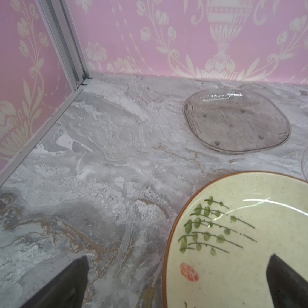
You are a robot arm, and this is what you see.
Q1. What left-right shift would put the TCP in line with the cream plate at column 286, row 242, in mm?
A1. Probably 101mm to the right.

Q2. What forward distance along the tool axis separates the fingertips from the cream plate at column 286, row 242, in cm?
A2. The cream plate at column 286, row 242: 6cm.

